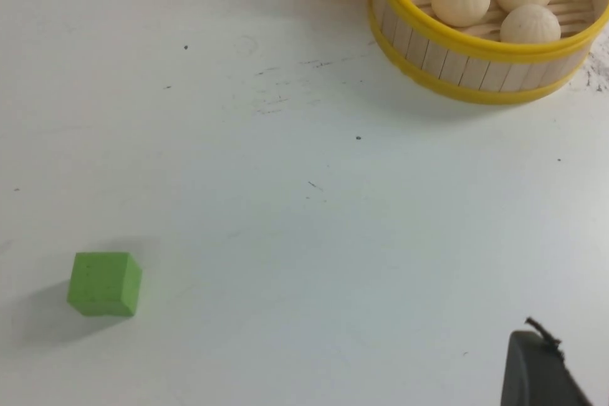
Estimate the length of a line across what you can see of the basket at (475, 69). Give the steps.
Actual size ≈ 18.2 cm
Opposite edges: (383, 52), (588, 52)
Size in pixels = 588 - 383 = 205 px
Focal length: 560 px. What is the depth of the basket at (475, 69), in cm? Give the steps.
Distance from the camera = focal length × actual size / size in pixels = 560 × 18.2 / 205 = 49.7 cm
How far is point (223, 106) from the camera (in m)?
0.49
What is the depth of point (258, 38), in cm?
52.8
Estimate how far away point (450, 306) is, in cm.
42.3
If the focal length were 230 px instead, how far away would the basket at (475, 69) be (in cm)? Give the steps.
Distance from the camera = focal length × actual size / size in pixels = 230 × 18.2 / 205 = 20.4 cm
